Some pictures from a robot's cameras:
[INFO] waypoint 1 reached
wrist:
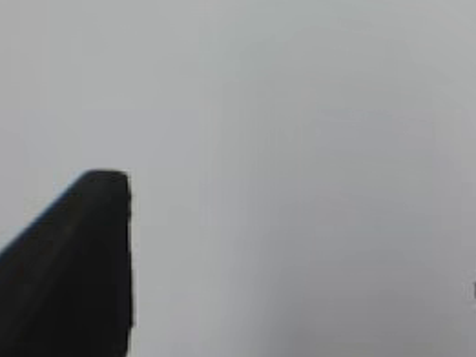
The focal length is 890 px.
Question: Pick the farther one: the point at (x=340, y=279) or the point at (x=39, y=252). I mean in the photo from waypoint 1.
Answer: point at (x=340, y=279)

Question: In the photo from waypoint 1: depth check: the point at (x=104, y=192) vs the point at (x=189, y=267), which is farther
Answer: point at (x=189, y=267)

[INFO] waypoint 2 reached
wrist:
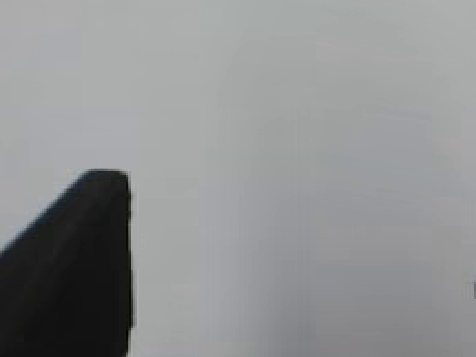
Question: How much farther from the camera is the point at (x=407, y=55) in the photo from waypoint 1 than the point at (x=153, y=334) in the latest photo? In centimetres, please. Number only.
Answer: 5.8

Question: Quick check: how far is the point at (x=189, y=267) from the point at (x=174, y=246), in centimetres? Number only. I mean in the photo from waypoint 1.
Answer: 1.1

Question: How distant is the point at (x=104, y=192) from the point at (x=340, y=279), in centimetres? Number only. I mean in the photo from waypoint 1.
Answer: 26.7

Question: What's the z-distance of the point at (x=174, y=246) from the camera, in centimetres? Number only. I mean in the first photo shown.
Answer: 37.9

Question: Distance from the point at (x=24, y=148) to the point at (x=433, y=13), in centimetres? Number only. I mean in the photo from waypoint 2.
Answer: 20.3

